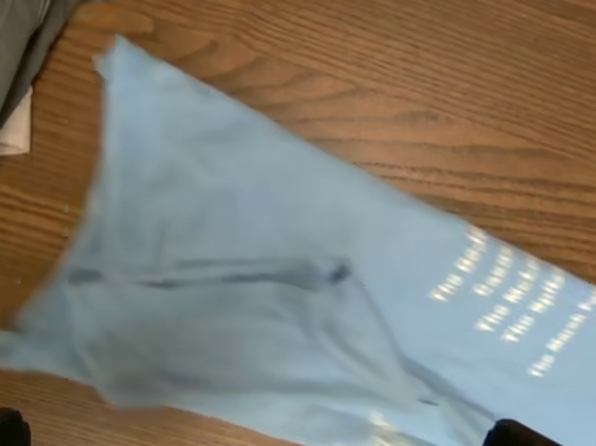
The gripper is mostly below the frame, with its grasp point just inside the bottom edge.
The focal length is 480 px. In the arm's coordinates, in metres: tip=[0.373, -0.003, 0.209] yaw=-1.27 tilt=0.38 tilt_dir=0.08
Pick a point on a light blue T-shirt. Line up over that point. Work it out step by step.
Light blue T-shirt: pixel (272, 300)
Going straight down, the gripper lands at: (228, 292)
Gap right in the image ≈ 0.028 m
Gap up in the image ≈ -0.004 m
Image right, in the arm's axes = (cos(yaw), sin(yaw)) = (cos(-1.27), sin(-1.27)) = (0.296, -0.955)
Image up, in the arm's axes = (-sin(yaw), cos(yaw)) = (0.955, 0.296)
Move = gap right * image right + gap up * image up = 0.028 * (0.296, -0.955) + (-0.004) * (0.955, 0.296) = (0.004, -0.028) m
Target = tip + move = (0.373, -0.003) + (0.004, -0.028) = (0.377, -0.031) m
Length of the move = sqrt(0.004^2 + (-0.028)^2) = 0.028 m
Lined up already (within 0.02 m)? 0.028 >= 0.02, so no
